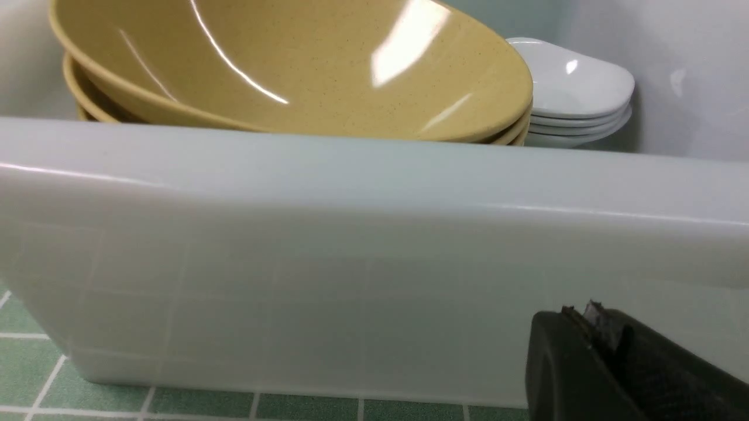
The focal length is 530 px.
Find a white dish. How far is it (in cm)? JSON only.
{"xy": [583, 86], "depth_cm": 44.1}
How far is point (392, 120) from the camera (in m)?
0.33
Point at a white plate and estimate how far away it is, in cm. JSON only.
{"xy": [568, 120], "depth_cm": 37.3}
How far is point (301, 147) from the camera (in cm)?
14.6
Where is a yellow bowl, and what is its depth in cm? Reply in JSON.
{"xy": [386, 68], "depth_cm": 34.2}
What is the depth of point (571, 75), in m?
0.45
